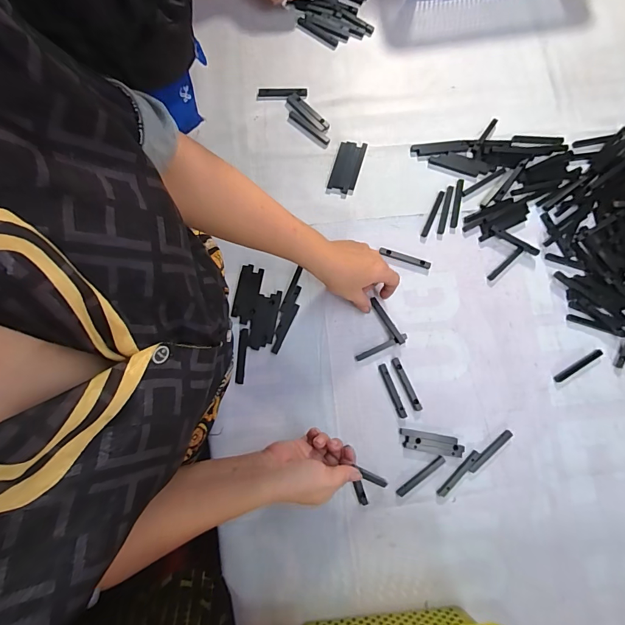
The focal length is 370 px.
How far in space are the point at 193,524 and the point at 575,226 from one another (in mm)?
633

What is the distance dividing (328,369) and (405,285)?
166 millimetres

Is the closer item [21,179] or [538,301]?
[21,179]

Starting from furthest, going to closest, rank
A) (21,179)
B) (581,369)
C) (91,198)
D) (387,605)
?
1. (581,369)
2. (387,605)
3. (91,198)
4. (21,179)

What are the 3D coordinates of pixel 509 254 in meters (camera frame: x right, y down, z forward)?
(0.289, -0.086, 0.558)

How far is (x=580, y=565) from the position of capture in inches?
19.53

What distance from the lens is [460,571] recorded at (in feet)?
1.62

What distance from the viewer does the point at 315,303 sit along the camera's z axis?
53.1 centimetres

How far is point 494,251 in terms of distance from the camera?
55.9cm

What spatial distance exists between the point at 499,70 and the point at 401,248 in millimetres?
348

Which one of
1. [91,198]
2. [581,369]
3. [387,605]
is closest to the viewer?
[91,198]

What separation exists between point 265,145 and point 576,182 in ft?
1.56

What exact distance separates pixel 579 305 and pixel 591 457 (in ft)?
0.68

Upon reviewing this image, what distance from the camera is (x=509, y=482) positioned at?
0.51m

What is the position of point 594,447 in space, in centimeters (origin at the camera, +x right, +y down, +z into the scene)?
(38.2, 18.3, 52.6)

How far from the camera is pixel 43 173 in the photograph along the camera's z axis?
0.19m

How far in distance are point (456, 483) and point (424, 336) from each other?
195mm

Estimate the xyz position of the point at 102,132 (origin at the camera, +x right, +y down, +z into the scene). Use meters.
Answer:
(-0.126, -0.108, 0.214)

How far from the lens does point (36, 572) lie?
19.0 cm

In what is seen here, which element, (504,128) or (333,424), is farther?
(504,128)

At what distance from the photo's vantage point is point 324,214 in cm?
55.6

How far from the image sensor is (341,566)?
477 millimetres

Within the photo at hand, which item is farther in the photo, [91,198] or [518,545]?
[518,545]
